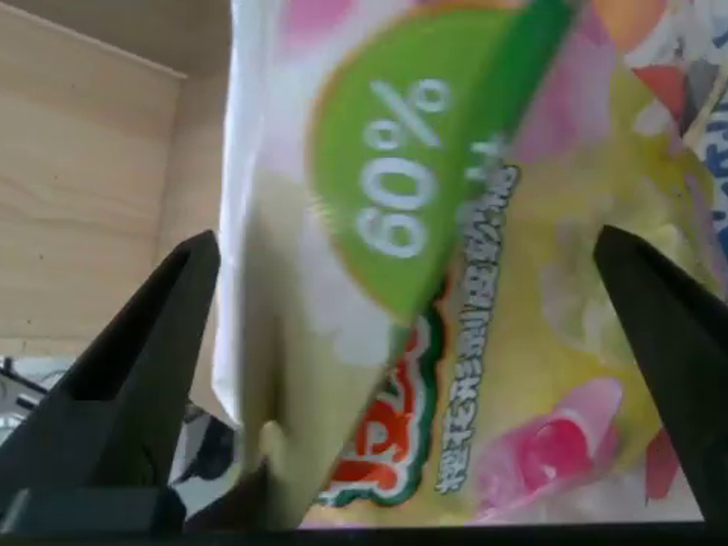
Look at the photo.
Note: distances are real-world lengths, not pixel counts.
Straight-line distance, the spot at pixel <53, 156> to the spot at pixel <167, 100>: 13.1 cm.
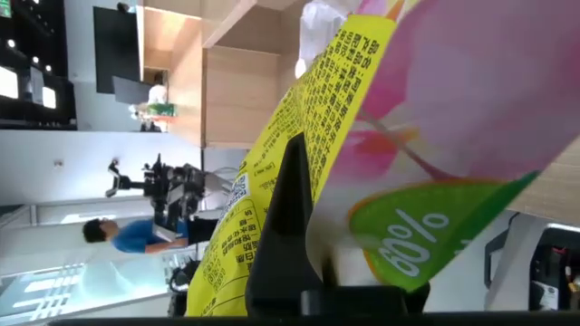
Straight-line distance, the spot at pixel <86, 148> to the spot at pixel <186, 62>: 389.3 cm.
